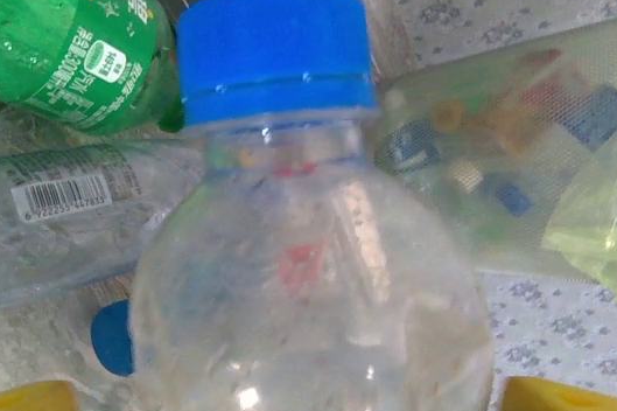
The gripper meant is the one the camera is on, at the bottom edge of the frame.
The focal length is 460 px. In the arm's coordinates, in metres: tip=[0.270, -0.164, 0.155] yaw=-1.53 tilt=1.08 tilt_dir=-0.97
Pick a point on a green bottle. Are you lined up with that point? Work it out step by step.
Green bottle: pixel (40, 34)
Going straight down, the gripper lands at: (285, 405)
Error right in the image ≈ -0.008 m
Error up in the image ≈ 0.096 m
Image right, in the arm's axes = (cos(yaw), sin(yaw)) = (cos(-1.53), sin(-1.53)) = (0.041, -0.999)
Image up, in the arm's axes = (-sin(yaw), cos(yaw)) = (0.999, 0.041)
Move = error right * image right + error up * image up = -0.008 * (0.041, -0.999) + 0.096 * (0.999, 0.041) = (0.096, 0.012) m
New position = tip + move = (0.270, -0.164) + (0.096, 0.012) = (0.366, -0.152) m
Distance to move = sqrt(0.096^2 + 0.012^2) = 0.097 m
Lined up (within 0.02 m)? 0.097 >= 0.02, so no
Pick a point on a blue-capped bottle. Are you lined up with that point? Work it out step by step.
Blue-capped bottle: pixel (302, 338)
Going straight down, the gripper lands at: (285, 405)
Error right in the image ≈ -0.010 m (measured in the arm's xy plane; from this camera angle, the point appears right of the landing spot)
Error up in the image ≈ 0.016 m
Image right, in the arm's axes = (cos(yaw), sin(yaw)) = (cos(-1.53), sin(-1.53)) = (0.041, -0.999)
Image up, in the arm's axes = (-sin(yaw), cos(yaw)) = (0.999, 0.041)
Move = error right * image right + error up * image up = -0.010 * (0.041, -0.999) + 0.016 * (0.999, 0.041) = (0.016, 0.011) m
New position = tip + move = (0.270, -0.164) + (0.016, 0.011) = (0.286, -0.153) m
Distance to move = sqrt(0.016^2 + 0.011^2) = 0.019 m
Lined up (within 0.02 m)? 0.019 < 0.02, so yes
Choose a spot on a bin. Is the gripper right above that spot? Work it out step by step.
Bin: pixel (553, 81)
Going straight down, the gripper lands at: (285, 405)
Error right in the image ≈ 0.334 m
Error up in the image ≈ 0.165 m
Image right, in the arm's axes = (cos(yaw), sin(yaw)) = (cos(-1.53), sin(-1.53)) = (0.041, -0.999)
Image up, in the arm's axes = (-sin(yaw), cos(yaw)) = (0.999, 0.041)
Move = error right * image right + error up * image up = 0.334 * (0.041, -0.999) + 0.165 * (0.999, 0.041) = (0.179, -0.327) m
New position = tip + move = (0.270, -0.164) + (0.179, -0.327) = (0.449, -0.491) m
Distance to move = sqrt(0.179^2 + (-0.327)^2) = 0.373 m
Lined up (within 0.02 m)? 0.373 >= 0.02, so no
